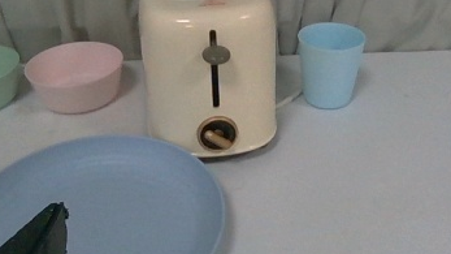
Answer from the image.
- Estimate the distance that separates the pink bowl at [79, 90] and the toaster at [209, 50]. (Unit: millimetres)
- It comes to 211 millimetres.
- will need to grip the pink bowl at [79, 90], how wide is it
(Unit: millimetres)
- Probably around 114 millimetres.
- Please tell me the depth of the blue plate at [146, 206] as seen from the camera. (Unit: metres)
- 0.48 metres.
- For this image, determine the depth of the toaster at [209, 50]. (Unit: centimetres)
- The camera is 45 centimetres from the toaster at [209, 50].
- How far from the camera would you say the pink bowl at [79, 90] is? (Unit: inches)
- 23 inches, roughly.
